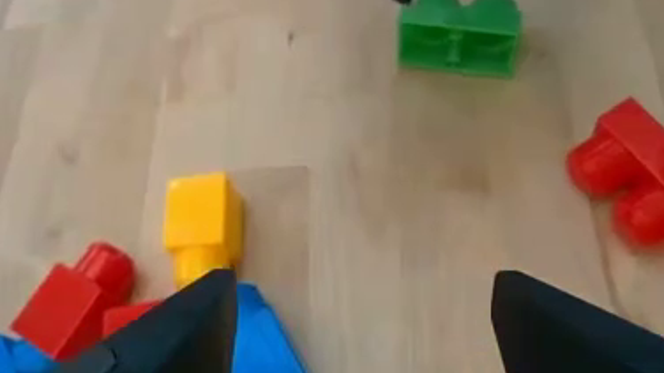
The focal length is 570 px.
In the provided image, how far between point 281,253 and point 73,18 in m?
0.238

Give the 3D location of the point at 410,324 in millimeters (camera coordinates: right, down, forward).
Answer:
(37, 65, 268)

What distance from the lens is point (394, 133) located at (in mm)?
317

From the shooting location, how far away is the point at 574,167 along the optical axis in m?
0.278

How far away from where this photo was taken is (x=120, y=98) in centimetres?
35.6

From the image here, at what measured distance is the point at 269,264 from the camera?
0.292 m

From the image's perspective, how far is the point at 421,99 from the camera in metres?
0.324

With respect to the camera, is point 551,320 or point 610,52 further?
point 610,52

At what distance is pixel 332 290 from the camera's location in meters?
0.281

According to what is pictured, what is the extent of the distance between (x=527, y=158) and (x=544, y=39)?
0.078 m

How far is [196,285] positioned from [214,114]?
254mm

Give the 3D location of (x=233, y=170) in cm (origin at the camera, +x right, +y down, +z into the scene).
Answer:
(-5.5, -0.9, 32.0)

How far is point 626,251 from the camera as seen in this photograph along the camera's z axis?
0.270 meters

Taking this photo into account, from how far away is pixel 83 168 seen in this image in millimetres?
335

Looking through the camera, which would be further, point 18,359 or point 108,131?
point 108,131

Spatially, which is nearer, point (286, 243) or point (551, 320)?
point (551, 320)

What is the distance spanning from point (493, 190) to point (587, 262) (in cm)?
5.6

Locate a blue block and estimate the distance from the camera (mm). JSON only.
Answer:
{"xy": [265, 350], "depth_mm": 240}
